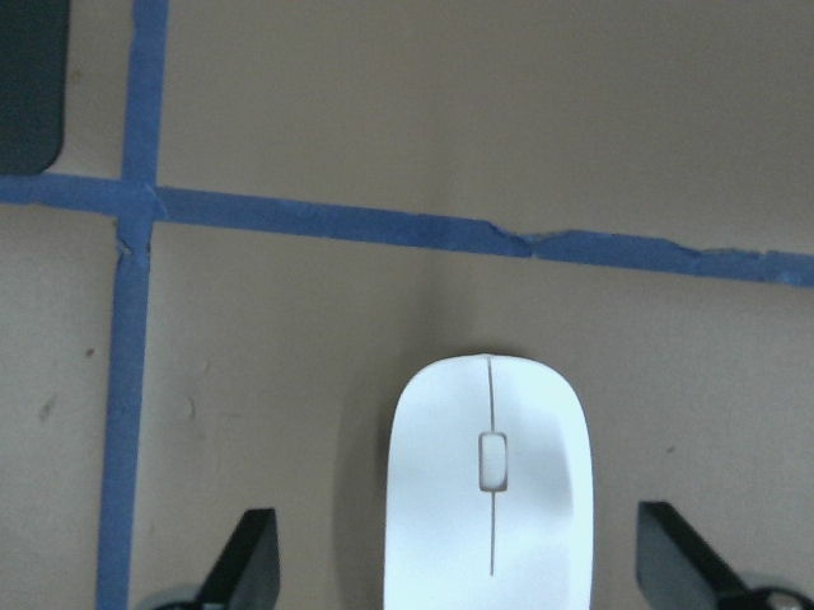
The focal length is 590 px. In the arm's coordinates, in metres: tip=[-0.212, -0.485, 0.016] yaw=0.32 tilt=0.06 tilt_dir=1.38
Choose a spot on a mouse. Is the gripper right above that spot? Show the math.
Mouse: pixel (490, 508)
Spot straight below the gripper: (452, 514)
Error right in the picture ≈ 0.010 m
Error up in the picture ≈ 0.001 m
Picture right, in the arm's axes = (cos(yaw), sin(yaw)) = (cos(0.32), sin(0.32)) = (0.949, 0.315)
Picture up, in the arm's axes = (-sin(yaw), cos(yaw)) = (-0.315, 0.949)
Move = error right × picture right + error up × picture up = 0.010 × (0.949, 0.315) + 0.001 × (-0.315, 0.949) = (0.009, 0.004) m
Goal = tip + move = (-0.212, -0.485) + (0.009, 0.004) = (-0.203, -0.481) m
Length of the move = √(0.009² + 0.004²) = 0.010 m
Lined up (within 0.02 m)? 0.010 < 0.02, so yes
